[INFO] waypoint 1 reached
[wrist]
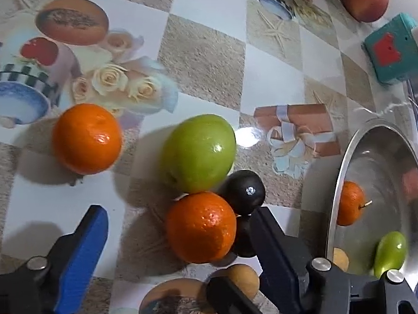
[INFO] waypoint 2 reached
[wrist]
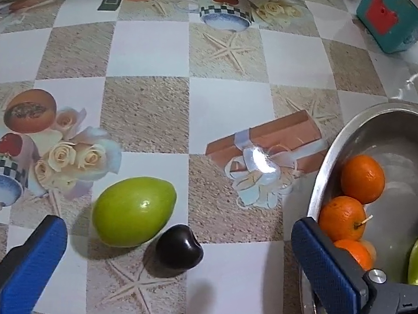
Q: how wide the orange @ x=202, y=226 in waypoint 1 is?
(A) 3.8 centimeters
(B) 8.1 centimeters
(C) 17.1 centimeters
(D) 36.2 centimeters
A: A
